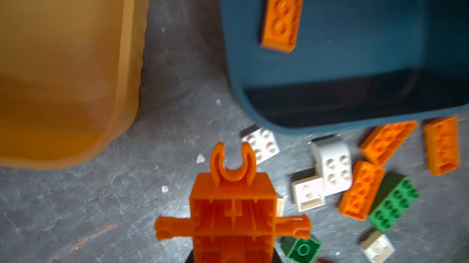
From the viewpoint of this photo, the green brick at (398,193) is 22 cm away.
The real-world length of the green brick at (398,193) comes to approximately 7 cm.
